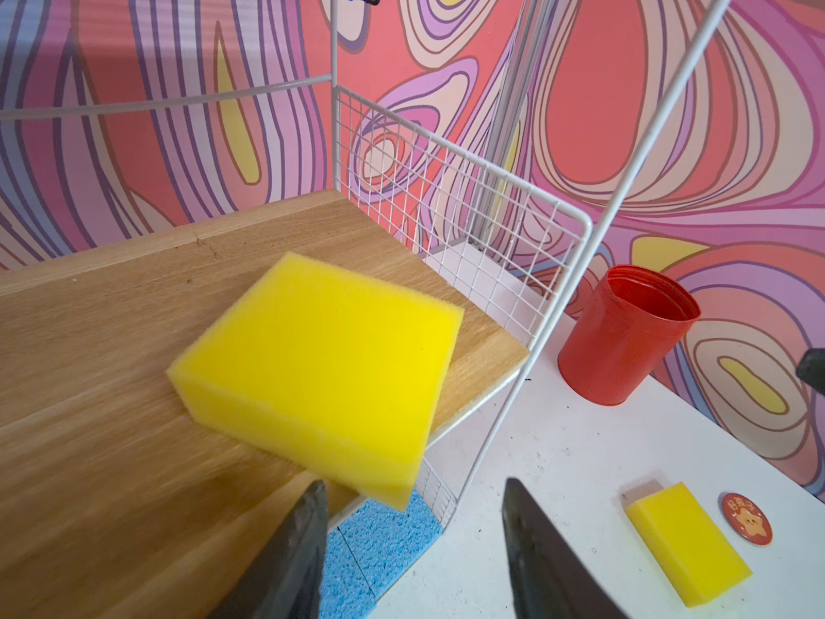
Would swinging the camera right bring the red cup closer to the middle of the image?

yes

Printed on a clear overhead transparency and flipped over, which side of the yellow sponge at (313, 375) would the red cup show up on, right or left?

left

Is `depth(the yellow sponge) - depth(the red cup)` negative or positive?

negative

